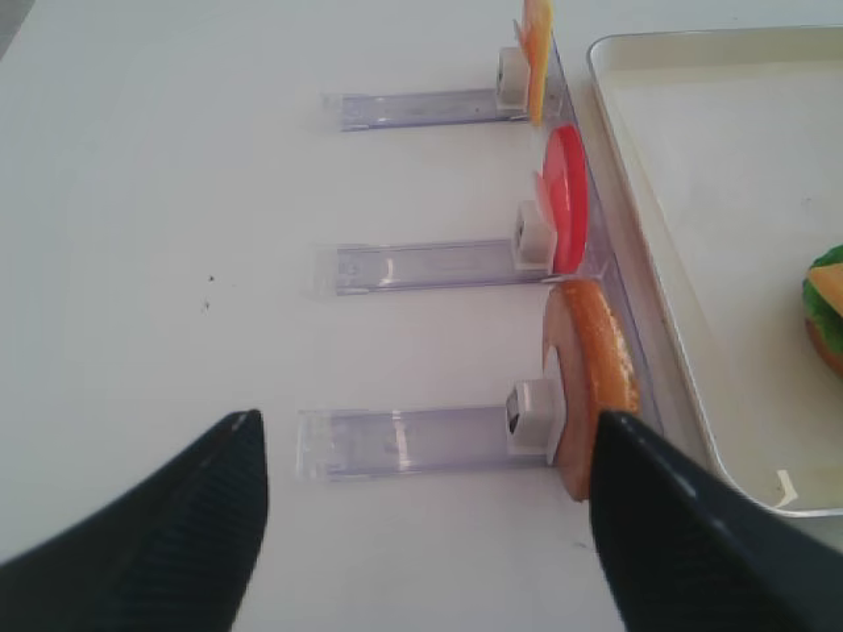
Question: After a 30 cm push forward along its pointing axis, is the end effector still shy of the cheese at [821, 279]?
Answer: no

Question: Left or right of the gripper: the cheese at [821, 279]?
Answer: right

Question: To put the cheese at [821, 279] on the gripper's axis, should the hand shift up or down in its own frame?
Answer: down

